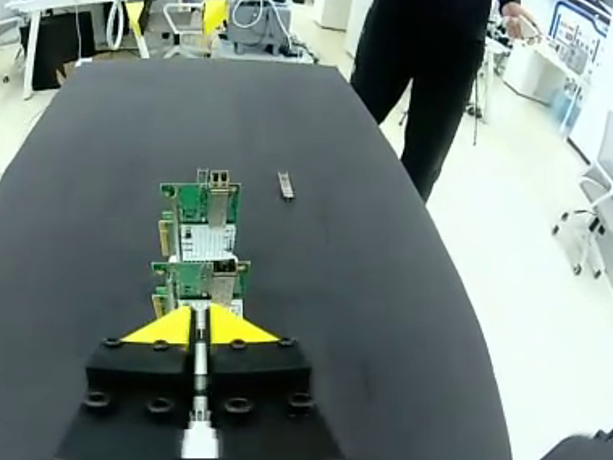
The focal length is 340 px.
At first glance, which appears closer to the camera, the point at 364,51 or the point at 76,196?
the point at 76,196

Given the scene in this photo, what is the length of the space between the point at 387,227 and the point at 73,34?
257.9 cm

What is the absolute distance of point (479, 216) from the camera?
1811mm

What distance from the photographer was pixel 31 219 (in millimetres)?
351

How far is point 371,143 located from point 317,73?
28.5 cm

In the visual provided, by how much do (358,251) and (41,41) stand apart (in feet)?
8.691

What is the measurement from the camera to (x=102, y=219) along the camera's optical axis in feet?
1.256

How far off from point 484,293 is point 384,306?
4.373 feet

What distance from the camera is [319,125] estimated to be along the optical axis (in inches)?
24.29

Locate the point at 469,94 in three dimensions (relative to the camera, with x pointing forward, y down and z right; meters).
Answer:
(1.023, -0.425, 0.592)

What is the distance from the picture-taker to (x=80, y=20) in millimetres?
1730

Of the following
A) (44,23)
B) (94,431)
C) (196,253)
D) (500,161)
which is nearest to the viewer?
(94,431)

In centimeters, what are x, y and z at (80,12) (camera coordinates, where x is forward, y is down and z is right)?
(171.5, -160.1, -157.3)

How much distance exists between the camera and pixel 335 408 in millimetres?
303

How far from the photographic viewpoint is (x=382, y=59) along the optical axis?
1.016 m

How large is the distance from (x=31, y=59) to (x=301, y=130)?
239.0 cm

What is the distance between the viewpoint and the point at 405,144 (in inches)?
47.75

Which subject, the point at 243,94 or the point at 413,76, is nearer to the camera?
the point at 243,94

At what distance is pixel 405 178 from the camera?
55.9cm

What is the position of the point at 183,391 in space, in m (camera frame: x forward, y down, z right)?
(0.071, 0.039, -0.026)

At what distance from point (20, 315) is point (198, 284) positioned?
0.253 metres

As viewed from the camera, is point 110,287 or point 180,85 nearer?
point 110,287

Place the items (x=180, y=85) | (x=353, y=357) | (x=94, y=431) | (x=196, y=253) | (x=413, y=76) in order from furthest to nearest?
(x=413, y=76) > (x=180, y=85) > (x=353, y=357) > (x=196, y=253) > (x=94, y=431)
